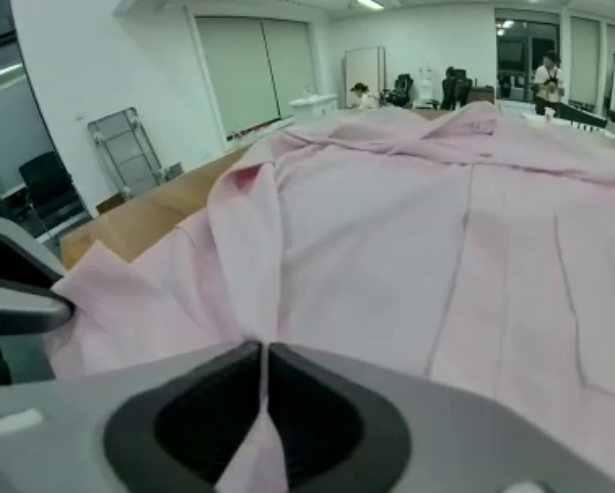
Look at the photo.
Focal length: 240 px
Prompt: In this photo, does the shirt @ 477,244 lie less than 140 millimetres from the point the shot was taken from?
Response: Nope

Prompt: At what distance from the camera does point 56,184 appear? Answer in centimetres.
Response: The estimated depth of point 56,184 from the camera is 183.4 centimetres.

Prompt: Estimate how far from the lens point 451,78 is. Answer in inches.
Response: Point 451,78 has a depth from the camera of 110.3 inches.

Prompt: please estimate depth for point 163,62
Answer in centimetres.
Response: Point 163,62 sits 239.9 centimetres from the camera.

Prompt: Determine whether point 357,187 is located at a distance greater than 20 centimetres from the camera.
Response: Yep

